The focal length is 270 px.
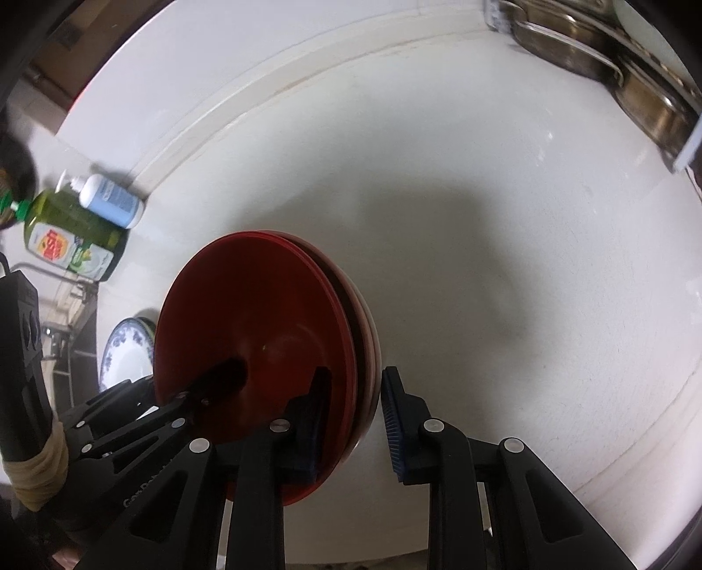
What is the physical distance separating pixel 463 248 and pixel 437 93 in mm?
195

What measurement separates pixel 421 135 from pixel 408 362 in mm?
197

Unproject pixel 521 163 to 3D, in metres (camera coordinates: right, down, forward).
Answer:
(0.141, -0.116, 0.175)

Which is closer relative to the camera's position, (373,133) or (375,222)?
(375,222)

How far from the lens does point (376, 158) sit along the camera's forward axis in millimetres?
215

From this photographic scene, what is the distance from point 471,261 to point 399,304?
58 millimetres

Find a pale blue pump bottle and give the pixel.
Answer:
(110, 200)

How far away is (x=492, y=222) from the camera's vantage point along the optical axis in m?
0.172

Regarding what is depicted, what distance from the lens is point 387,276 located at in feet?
0.608

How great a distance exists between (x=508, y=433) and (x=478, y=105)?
29.4 cm

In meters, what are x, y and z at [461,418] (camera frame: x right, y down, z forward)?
(0.067, 0.073, 0.148)

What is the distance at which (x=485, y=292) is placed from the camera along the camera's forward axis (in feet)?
0.534

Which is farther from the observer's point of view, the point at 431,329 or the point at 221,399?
the point at 431,329

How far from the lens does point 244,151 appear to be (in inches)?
10.91

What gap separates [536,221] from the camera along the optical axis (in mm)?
162

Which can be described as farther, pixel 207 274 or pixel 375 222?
pixel 375 222

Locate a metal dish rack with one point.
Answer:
[614, 66]

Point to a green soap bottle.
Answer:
(66, 237)

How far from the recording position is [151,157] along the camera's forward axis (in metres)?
0.298

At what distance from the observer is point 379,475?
0.152 meters
